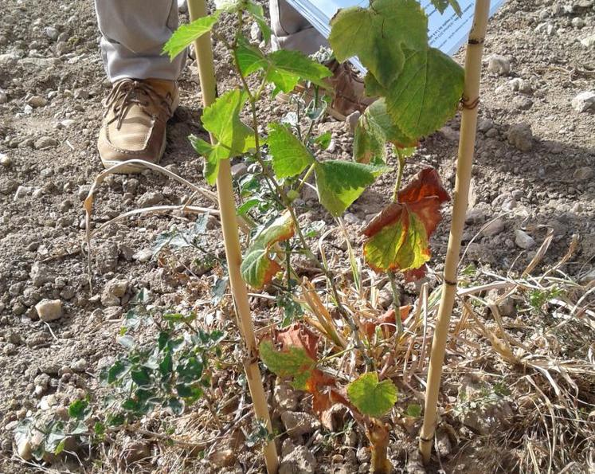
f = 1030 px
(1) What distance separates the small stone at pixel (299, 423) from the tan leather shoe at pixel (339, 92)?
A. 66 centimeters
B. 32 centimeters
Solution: A.
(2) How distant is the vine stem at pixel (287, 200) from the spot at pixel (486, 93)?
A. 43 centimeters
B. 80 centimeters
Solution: B.
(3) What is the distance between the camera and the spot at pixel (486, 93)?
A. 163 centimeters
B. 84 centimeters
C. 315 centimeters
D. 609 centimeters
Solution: A.
